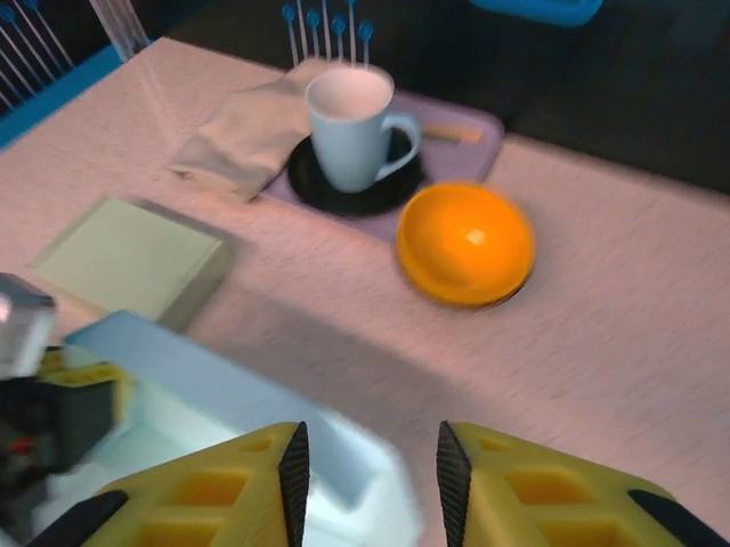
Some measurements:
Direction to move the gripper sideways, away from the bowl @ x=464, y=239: left.
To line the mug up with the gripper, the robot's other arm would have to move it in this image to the right.
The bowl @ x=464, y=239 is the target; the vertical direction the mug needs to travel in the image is down.
